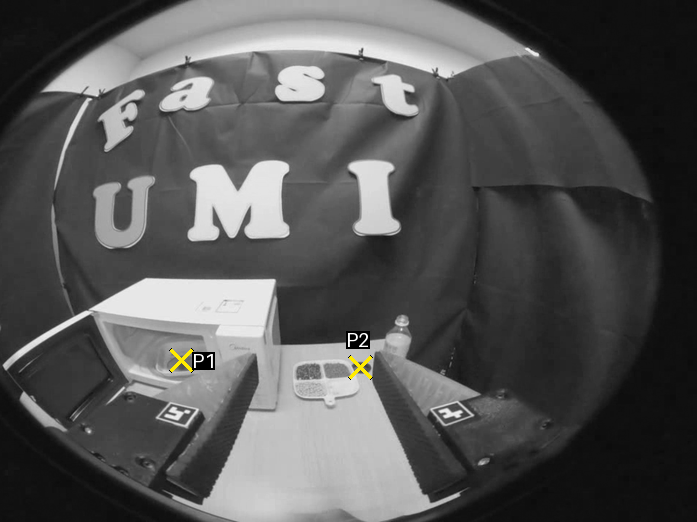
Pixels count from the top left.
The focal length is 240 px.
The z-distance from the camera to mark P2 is 0.572 m.
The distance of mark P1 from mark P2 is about 0.477 m.
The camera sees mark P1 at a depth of 0.413 m.
